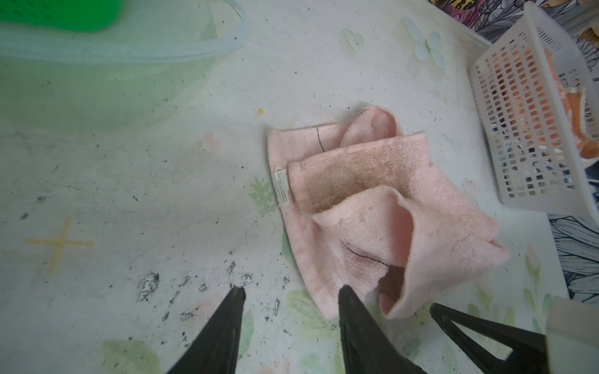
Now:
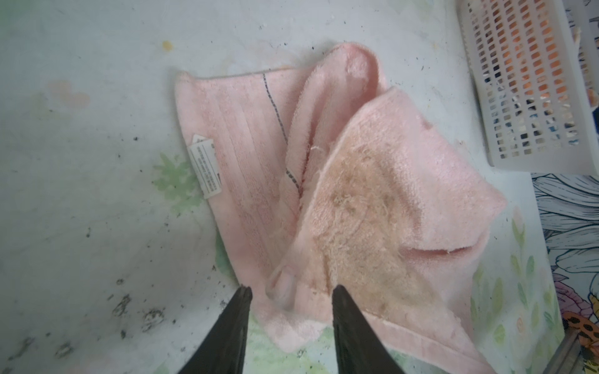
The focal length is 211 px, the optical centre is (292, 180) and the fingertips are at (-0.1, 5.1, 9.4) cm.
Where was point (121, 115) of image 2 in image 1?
[236, 153]
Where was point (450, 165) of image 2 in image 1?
[449, 194]
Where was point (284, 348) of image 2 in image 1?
[325, 313]
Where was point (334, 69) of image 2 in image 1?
[364, 125]
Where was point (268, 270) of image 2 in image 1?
[316, 259]
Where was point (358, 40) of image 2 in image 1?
[382, 103]
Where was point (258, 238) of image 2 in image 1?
[310, 236]
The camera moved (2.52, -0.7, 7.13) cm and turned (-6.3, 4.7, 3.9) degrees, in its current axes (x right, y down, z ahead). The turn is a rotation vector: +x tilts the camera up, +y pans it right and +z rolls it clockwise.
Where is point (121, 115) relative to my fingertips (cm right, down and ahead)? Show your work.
Same point in image 1: (236, 153)
Lens distortion: small
With the camera's turn undone = (236, 153) rotated by (6.3, -4.7, -3.9) degrees = (213, 133)
Parallax in x = 213 - 121 = 92 px
Pixels from centre = 213 - 292 = -79 px
Depth = (focal length * move right - pixels from centre * move ahead) / parallax = (211 * 2.52 - (-79) * 7.13) / 92 = (531.72 - (-563.27)) / 92 = 1094.99 / 92 = 11.9 cm
Right of the camera ~ -9.6 cm
Down from the camera ~ -3.5 cm
From the fingertips = (right, down, depth) - fingertips = (-9.6, -3.5, 11.9) - (-0.1, 5.1, 9.4) = (-9.5, -8.6, 2.5) cm
Between the fingers? no
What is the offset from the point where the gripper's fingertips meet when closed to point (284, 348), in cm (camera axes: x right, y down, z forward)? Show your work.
Same point in image 1: (325, 313)
Lens distortion: small
With the camera's turn undone = (325, 313) rotated by (6.3, -4.7, -3.9) degrees = (314, 280)
Parallax in y = 280 - 348 = -68 px
Pixels from centre = 280 - 180 = 100 px
Depth = (focal length * move down - pixels from centre * move ahead) / parallax = (211 * (-0.7) - 100 * 7.13) / (-68) = (-147.7 - 713) / (-68) = -860.7 / (-68) = 12.7 cm
Right of the camera ~ -0.5 cm
Down from the camera ~ 9.5 cm
From the fingertips = (right, down, depth) - fingertips = (-0.5, 9.5, 12.7) - (-0.1, 5.1, 9.4) = (-0.4, 4.4, 3.3) cm
Between the fingers? no
